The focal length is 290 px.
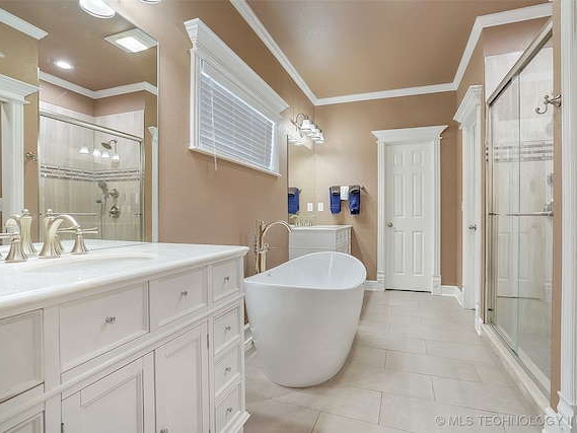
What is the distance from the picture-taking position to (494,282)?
94.6 inches

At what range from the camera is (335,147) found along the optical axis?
168 inches

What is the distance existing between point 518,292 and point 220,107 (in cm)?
255

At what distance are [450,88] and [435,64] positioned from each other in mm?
689

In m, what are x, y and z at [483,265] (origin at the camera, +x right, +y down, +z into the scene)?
(1.75, 0.44, 2.56)

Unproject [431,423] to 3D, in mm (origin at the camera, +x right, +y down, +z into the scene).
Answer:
(722, 1043, 1449)

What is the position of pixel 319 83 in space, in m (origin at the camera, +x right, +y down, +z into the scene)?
(0.40, -1.70, 3.71)

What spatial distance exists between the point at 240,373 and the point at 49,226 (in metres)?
0.97

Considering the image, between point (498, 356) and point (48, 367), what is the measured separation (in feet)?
8.47

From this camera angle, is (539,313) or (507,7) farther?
(507,7)

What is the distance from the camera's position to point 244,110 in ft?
7.73

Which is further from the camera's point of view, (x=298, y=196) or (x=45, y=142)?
(x=298, y=196)

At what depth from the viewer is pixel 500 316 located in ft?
7.55

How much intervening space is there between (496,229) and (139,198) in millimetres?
2641

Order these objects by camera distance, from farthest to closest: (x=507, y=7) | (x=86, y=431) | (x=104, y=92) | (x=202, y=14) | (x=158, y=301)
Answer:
(x=507, y=7) → (x=202, y=14) → (x=104, y=92) → (x=158, y=301) → (x=86, y=431)

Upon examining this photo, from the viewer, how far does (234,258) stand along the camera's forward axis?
130cm

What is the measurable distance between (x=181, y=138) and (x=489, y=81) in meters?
2.60

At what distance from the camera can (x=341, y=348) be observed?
1.77 m

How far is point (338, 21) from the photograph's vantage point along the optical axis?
248cm

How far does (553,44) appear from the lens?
130cm

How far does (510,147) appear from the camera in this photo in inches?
87.3

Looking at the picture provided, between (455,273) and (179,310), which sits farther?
(455,273)

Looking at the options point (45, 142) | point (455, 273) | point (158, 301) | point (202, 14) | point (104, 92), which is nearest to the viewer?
point (158, 301)
